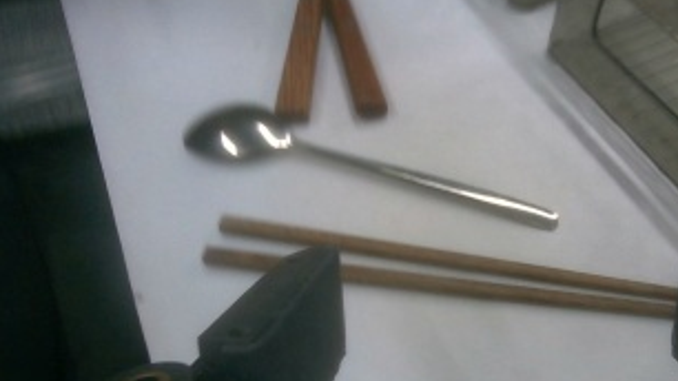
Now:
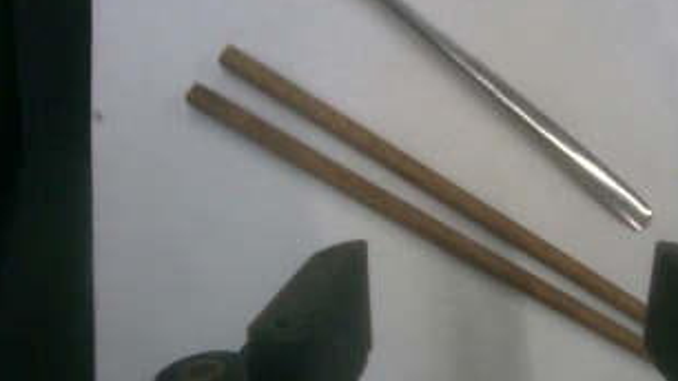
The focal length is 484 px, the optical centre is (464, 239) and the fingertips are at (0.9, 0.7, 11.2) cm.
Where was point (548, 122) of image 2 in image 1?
[458, 185]
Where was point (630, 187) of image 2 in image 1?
[534, 204]
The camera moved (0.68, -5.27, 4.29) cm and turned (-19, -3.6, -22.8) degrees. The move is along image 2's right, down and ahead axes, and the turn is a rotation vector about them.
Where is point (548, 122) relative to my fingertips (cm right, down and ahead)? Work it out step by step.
Match in image 1: (458, 185)
Lens distortion: small
Without the rotation = (458, 185) rotated by (19, 3.6, 22.8) degrees = (546, 22)
Disparity in y = 22 − 122 = -100 px
Pixels from centre = 22 − 239 = -217 px
Depth = (focal length × move down − pixels from centre × move ahead) ÷ disparity = (484 × (-5.27) − (-217) × 4.29) ÷ (-100) = (-2550.68 − (-930.93)) ÷ (-100) = -1619.75 ÷ (-100) = 16.2 cm
Right of the camera = (x − centre x) × depth ÷ focal length = (548 − 464) × 16.2 ÷ 484 = 2.8 cm
Down from the camera = (y − centre y) × depth ÷ focal length = (122 − 239) × 16.2 ÷ 484 = -3.9 cm
Offset = (right, down, depth) − fingertips = (2.8, -3.9, 16.2) − (0.9, 0.7, 11.2) = (1.9, -4.6, 5.0) cm
If I closed now, would that point be between the fingertips? no
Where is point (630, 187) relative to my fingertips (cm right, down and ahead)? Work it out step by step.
Match in image 1: (534, 204)
Lens distortion: small
Without the rotation = (534, 204) rotated by (19, 3.6, 22.8) degrees = (613, 76)
Disparity in y = 76 − 187 = -111 px
Pixels from centre = 76 − 239 = -163 px
Depth = (focal length × move down − pixels from centre × move ahead) ÷ disparity = (484 × (-5.27) − (-163) × 4.29) ÷ (-111) = (-2550.68 − (-699.27)) ÷ (-111) = -1851.41 ÷ (-111) = 16.7 cm
Right of the camera = (x − centre x) × depth ÷ focal length = (630 − 464) × 16.7 ÷ 484 = 5.7 cm
Down from the camera = (y − centre y) × depth ÷ focal length = (187 − 239) × 16.7 ÷ 484 = -1.8 cm
Offset = (right, down, depth) − fingertips = (5.7, -1.8, 16.7) − (0.9, 0.7, 11.2) = (4.8, -2.5, 5.5) cm
If I closed now, would that point be between the fingertips? no
